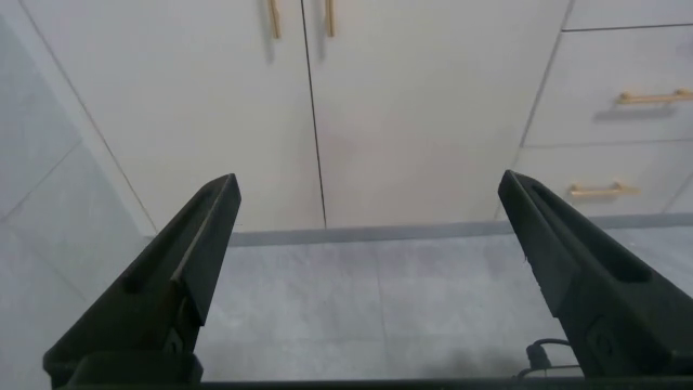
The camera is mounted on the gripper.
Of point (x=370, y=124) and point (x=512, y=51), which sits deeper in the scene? point (x=370, y=124)
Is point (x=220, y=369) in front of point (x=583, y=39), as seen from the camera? Nope
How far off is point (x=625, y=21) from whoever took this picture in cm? 53.5
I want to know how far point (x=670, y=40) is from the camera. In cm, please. 55.7
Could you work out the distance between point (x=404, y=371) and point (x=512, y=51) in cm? 64.1
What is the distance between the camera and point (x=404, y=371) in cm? 73.3
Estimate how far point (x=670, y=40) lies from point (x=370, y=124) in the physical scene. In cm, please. 50.0
